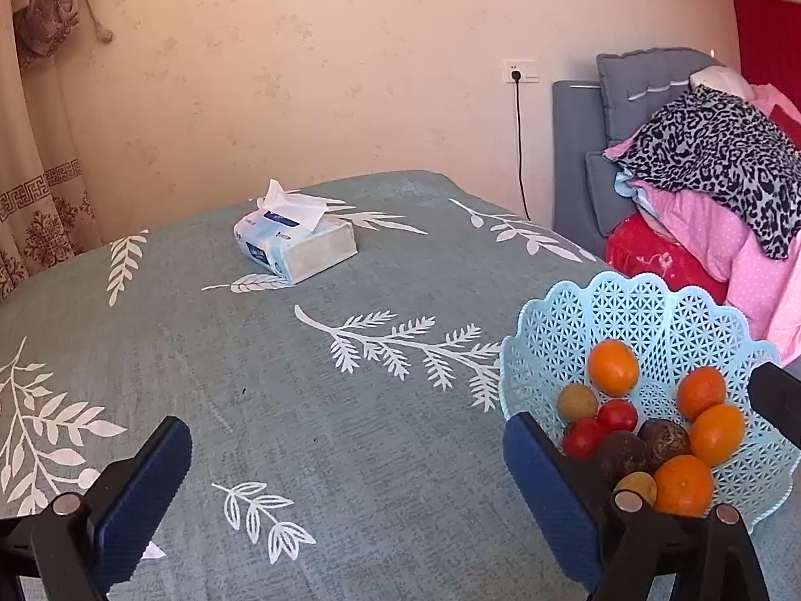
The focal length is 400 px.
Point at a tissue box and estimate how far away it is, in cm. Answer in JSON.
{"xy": [283, 246], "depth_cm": 40.0}
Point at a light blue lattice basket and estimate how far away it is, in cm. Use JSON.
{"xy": [680, 331], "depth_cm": 22.8}
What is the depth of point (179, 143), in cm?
104.1
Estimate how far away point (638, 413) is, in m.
0.212
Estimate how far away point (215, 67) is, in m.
0.971
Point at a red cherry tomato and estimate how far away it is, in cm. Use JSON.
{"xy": [618, 415], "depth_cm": 19.4}
